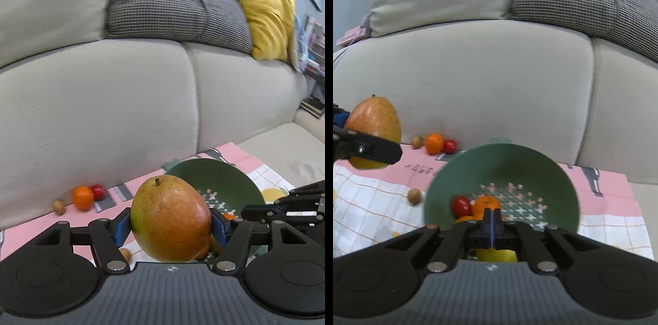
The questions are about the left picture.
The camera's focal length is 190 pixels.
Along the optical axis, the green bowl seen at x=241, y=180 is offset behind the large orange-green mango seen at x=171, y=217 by 0.227 m.
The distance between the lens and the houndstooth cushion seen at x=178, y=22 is 0.341 m.
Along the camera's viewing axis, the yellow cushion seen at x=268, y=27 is 0.447 m out.
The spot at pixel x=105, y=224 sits 0.098 m from the camera.
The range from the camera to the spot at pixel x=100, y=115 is 0.316 m.
